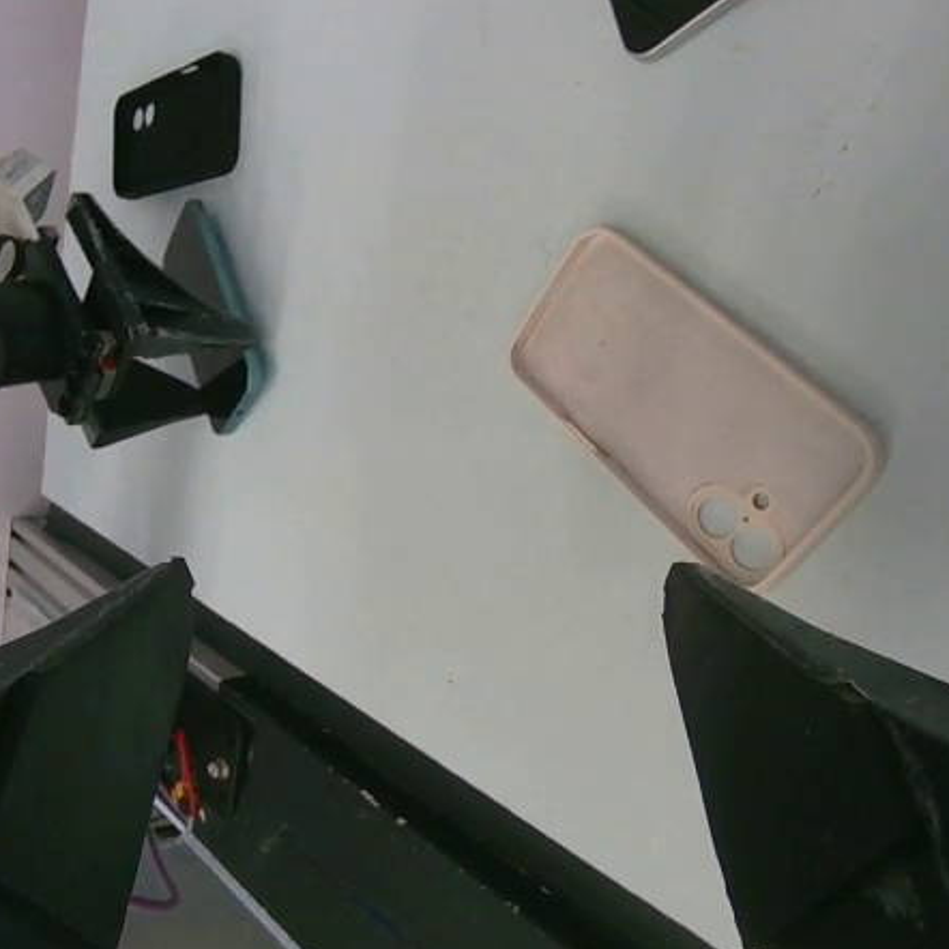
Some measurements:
1. is the phone case seen at [718, 434] over 4 cm wide
Yes
2. Give an estimate of the distance between the black case seen at [179, 121] and the phone case seen at [718, 434]. Use centimeters.
I'd say 44.3 cm.
3. What's the distance from my viewpoint to the black case seen at [179, 121]? Use centimeters.
It's about 57.1 cm away.
